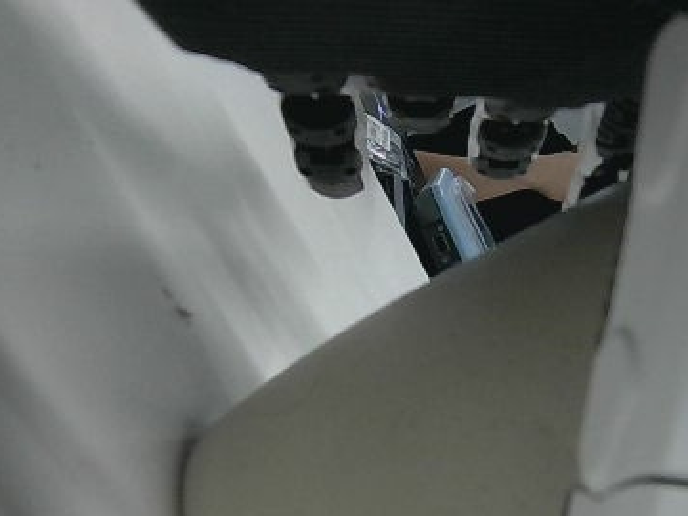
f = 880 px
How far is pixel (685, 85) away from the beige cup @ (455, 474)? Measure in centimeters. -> 7.8
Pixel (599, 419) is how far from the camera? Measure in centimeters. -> 8.7
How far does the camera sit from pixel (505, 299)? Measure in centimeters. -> 14.1
